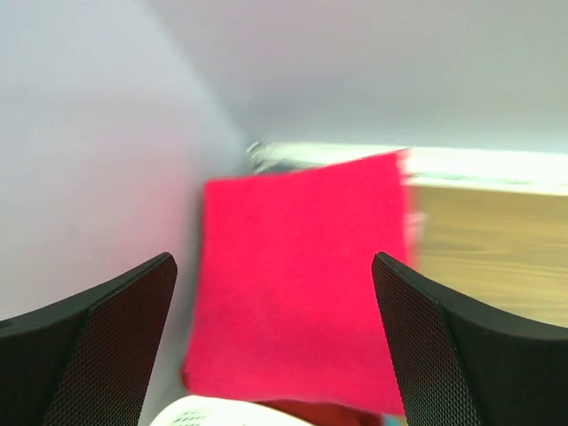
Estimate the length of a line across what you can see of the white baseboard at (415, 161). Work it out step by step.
True size ~ 4.7 cm
Edge pixels: (414, 183), (417, 147)
Apparent size = sqrt((417 - 414)**2 + (183 - 147)**2) = 36 px
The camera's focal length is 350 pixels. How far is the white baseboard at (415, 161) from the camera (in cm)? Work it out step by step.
Depth = focal length * true size / apparent size = 350 * 4.7 / 36 = 45.7 cm
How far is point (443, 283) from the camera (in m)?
0.393
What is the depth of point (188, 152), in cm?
38.2
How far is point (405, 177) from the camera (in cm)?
31.6
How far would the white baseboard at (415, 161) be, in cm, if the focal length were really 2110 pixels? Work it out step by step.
Depth = focal length * true size / apparent size = 2110 * 4.7 / 36 = 275.5 cm
